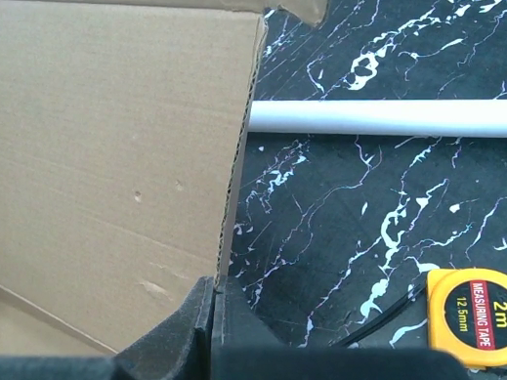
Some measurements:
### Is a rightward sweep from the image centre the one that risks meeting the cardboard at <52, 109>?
No

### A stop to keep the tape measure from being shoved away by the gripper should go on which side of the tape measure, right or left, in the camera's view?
Right

